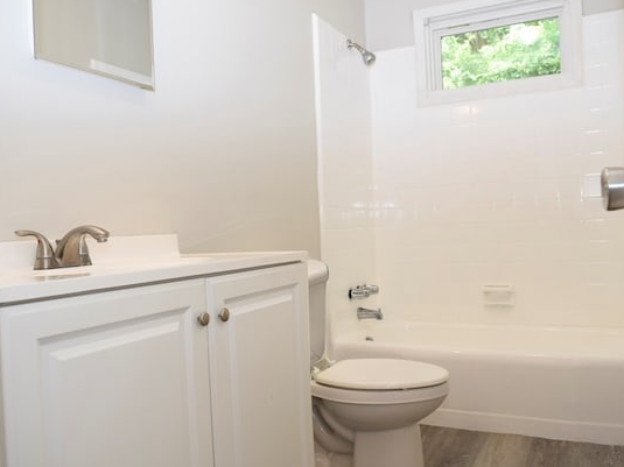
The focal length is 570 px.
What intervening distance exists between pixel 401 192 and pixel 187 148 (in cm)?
179

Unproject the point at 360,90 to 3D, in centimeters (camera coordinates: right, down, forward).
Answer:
(29, -86, 339)

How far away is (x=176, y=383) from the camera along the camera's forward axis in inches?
41.8

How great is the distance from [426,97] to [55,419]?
9.70 feet

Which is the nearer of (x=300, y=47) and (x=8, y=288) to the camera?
(x=8, y=288)

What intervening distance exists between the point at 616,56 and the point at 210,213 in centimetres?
230

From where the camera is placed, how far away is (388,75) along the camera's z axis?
3.48 meters

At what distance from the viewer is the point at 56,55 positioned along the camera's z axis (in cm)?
146

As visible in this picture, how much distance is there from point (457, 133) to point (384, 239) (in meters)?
0.77

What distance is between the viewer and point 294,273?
1.52 metres

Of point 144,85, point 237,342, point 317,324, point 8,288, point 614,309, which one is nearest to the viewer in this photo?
point 8,288

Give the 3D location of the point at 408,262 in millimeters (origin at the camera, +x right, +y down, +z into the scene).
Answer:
(586, 176, 3425)

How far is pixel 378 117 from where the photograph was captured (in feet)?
11.5

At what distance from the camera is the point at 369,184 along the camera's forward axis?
3.45 m

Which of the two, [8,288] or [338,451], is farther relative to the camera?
[338,451]

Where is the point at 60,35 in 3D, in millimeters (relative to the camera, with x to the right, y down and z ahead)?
(-639, -503, 1467)

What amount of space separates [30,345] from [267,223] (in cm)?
160

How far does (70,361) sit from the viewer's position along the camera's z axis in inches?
34.1

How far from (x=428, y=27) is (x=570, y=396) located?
2.23 m

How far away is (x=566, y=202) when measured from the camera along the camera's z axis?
302 cm

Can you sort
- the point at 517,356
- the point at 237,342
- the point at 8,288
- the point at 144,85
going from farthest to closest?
1. the point at 517,356
2. the point at 144,85
3. the point at 237,342
4. the point at 8,288

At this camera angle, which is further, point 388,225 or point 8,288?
point 388,225

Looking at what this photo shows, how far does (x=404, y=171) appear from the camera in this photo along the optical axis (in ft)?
11.3
